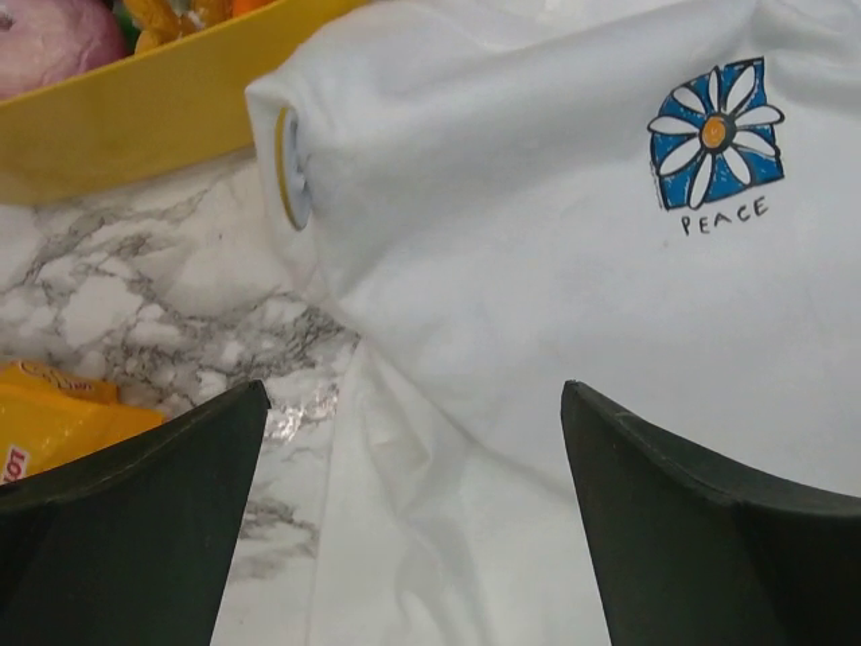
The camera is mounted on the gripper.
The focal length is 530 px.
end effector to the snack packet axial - 6.0 centimeters
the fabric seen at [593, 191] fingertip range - 21.0 centimeters
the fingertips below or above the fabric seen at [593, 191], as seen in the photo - Below
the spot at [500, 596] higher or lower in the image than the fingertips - Lower
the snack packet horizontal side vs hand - Left
